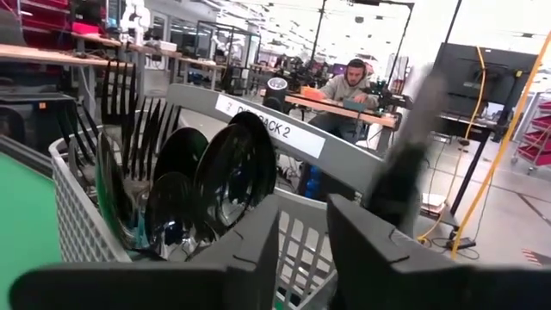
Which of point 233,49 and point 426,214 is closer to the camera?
point 426,214

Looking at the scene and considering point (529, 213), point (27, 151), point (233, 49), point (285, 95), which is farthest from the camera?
point (233, 49)

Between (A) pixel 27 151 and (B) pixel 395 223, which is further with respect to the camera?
(A) pixel 27 151

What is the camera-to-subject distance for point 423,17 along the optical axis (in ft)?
10.477

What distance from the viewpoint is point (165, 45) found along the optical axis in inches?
145.90

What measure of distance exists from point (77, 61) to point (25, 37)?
0.989m

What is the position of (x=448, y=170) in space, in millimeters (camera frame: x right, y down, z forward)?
(2129, 173, 3438)

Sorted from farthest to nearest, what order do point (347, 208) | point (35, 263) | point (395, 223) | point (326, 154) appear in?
point (35, 263)
point (326, 154)
point (395, 223)
point (347, 208)

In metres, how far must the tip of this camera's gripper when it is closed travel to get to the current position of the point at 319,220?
0.055

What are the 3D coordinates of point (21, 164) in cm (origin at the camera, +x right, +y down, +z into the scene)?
(-42.6, 1.3, 46.1)

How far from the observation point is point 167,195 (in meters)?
0.162

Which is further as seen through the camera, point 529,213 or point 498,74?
point 529,213

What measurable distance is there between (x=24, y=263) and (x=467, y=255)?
8.535 feet

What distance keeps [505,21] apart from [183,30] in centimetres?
461.4

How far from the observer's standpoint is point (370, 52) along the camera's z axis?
3.942 m

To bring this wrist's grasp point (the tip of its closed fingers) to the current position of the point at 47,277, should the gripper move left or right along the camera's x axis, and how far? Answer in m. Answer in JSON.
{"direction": "left", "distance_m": 0.039}

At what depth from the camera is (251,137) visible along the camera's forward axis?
0.571 feet

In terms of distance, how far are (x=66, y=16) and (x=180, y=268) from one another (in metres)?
4.647

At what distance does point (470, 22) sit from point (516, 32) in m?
0.528

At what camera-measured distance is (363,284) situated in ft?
0.239

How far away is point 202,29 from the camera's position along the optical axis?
487.4 cm

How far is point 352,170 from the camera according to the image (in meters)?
0.146

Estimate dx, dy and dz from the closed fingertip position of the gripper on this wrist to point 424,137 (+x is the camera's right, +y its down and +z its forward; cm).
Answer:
(5.4, -2.7, 1.2)

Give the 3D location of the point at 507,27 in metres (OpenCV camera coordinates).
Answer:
(2.781, -1.553, 3.329)

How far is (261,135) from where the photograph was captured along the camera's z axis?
0.173m

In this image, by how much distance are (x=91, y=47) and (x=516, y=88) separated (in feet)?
14.562

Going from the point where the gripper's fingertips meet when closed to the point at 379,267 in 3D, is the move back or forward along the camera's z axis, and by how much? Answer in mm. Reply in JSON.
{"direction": "back", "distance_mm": 45}
